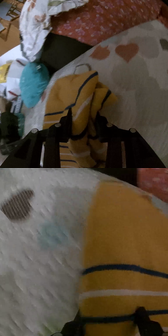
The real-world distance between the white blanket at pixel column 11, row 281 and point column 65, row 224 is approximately 133 millimeters.
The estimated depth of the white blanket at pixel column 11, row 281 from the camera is 179 millimeters.
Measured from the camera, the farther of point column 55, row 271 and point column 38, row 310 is point column 55, row 271.
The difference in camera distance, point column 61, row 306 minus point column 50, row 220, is -60 millimeters.
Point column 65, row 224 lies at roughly 240 millimeters from the camera.
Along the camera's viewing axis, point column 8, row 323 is 150 millimeters out.
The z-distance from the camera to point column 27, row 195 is 249 millimeters.
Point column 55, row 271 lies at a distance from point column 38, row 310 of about 61 millimeters.
